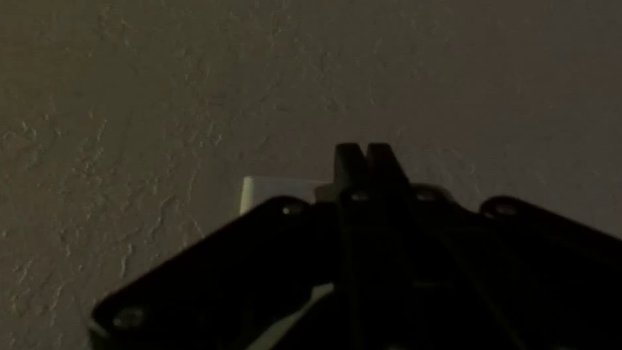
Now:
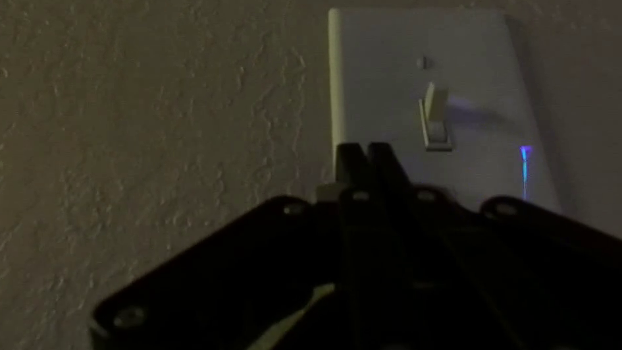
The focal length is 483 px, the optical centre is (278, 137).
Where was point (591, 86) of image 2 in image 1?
hidden
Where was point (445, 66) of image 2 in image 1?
hidden
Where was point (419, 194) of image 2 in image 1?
on the gripper
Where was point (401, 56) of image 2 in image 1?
hidden
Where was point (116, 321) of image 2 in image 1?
on the gripper
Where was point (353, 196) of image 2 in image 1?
on the gripper
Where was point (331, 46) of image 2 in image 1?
hidden
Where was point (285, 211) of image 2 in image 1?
on the gripper
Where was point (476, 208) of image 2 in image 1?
on the gripper
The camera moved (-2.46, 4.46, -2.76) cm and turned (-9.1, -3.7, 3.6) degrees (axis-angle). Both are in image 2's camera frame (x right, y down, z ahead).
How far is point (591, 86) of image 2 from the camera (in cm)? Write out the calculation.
In image 1: hidden, so can't triangulate
Depth by eye ≈ 20.3 cm
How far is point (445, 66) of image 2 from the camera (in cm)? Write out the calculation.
In image 1: hidden, so can't triangulate
Depth by eye ≈ 20.6 cm
